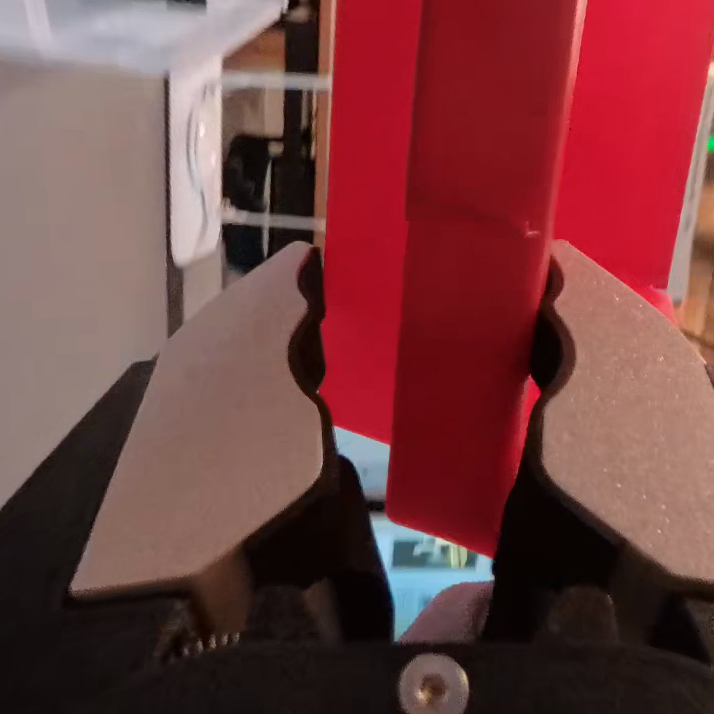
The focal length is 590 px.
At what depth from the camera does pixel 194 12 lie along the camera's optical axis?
33.7 centimetres

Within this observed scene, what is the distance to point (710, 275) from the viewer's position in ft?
13.32

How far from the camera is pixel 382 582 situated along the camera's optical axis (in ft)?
0.47

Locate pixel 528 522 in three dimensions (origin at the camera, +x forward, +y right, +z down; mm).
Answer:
(79, 23, 21)

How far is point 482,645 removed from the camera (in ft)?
0.18

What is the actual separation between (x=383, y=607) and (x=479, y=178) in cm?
11.0

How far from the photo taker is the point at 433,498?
11.6 centimetres

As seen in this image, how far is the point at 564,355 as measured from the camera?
0.09 m

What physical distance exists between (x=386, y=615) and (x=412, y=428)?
0.224 ft

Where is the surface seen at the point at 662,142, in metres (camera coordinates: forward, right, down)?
(0.325, 0.189, -0.132)

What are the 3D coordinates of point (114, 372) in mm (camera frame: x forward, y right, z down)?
(455, -170, 7)

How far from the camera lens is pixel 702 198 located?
3895 millimetres

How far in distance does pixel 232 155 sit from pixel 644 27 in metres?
1.67

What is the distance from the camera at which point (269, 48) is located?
2.58m

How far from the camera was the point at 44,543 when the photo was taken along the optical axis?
7.3 centimetres
